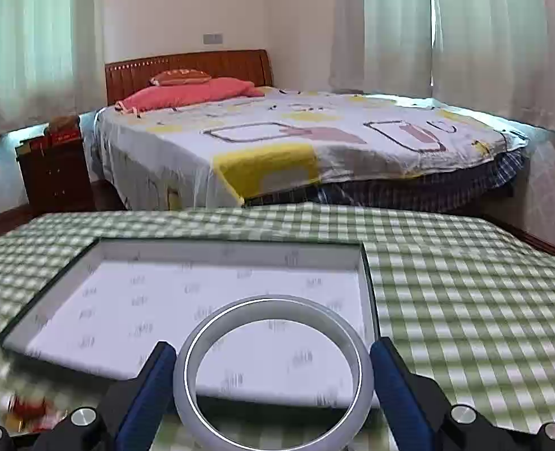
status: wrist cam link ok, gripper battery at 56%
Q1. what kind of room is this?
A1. It looks like a bedroom, with a made-up bed behind the table.

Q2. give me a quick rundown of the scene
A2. A white board or shallow tray with a dark edge sits on a green and white checked cloth, with part of the gripper and its pale ring in front. Behind it is a bed with a wooden headboard, a red pillow and a patterned cover. Light curtains hang on both sides, and there's a dark wooden cabinet at the left.

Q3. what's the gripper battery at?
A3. The gripper battery is at 56%.

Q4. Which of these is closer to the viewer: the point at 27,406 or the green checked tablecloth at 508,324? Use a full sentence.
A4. Looking at the point at 27,406 and the green checked tablecloth at 508,324, the camera sits closer to the point at 27,406.

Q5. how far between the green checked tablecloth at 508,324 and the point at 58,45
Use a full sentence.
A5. Going straight from the green checked tablecloth at 508,324 to the point at 58,45 covers 2.704 m.

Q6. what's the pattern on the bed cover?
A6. It's mostly white with yellow patches and dark-outlined rounded shapes.

